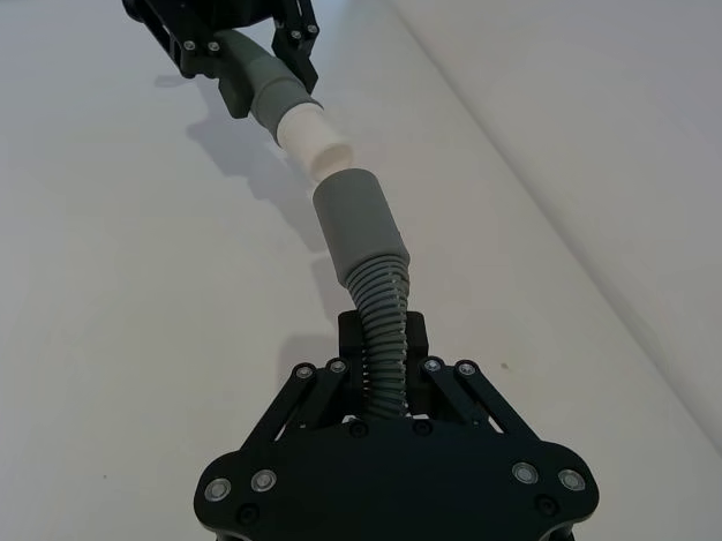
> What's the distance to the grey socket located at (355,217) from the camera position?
Approx. 17.2 cm
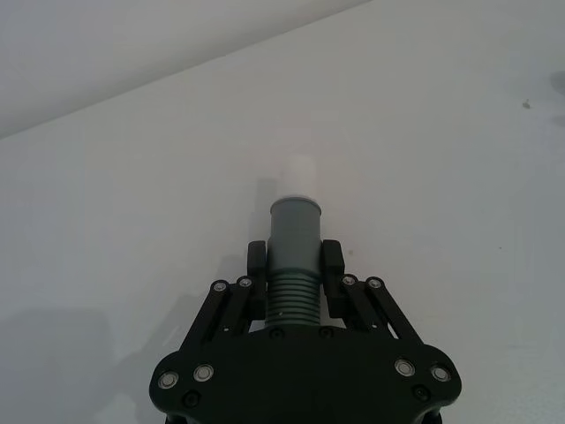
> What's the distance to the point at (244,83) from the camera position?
Approx. 29.0 cm
